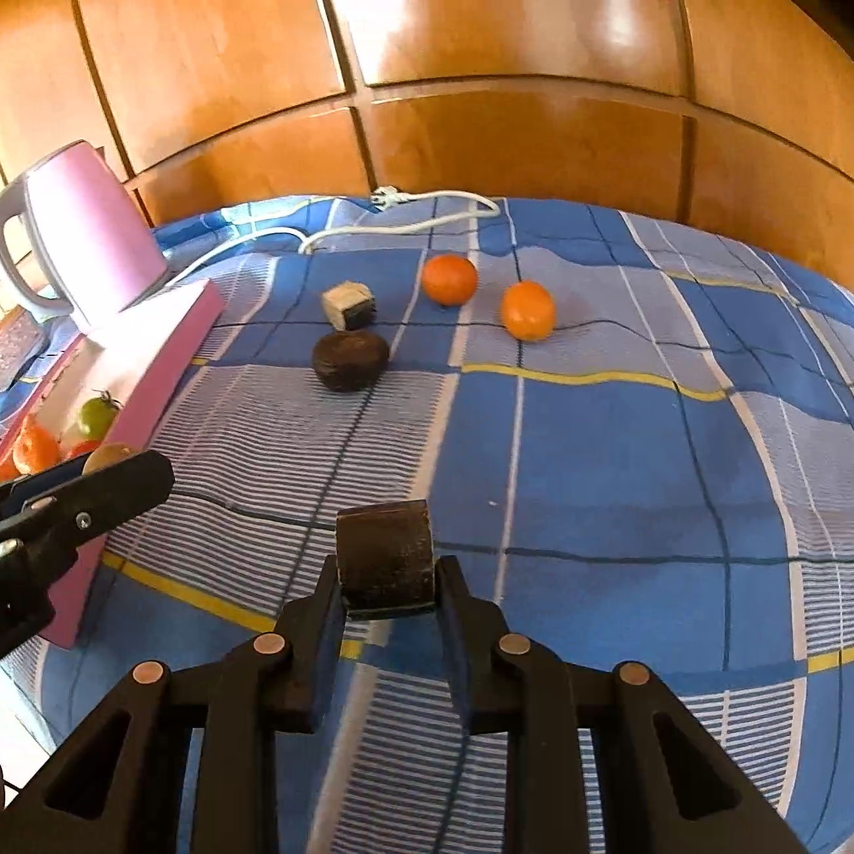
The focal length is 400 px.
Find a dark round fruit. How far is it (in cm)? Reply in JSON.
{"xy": [345, 360], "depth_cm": 21.2}
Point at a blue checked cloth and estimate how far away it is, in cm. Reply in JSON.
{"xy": [688, 481], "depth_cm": 14.5}
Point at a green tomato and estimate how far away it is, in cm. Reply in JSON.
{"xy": [97, 413], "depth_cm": 20.8}
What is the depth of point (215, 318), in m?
0.306
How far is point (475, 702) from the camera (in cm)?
6.5
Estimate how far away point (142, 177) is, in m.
0.429
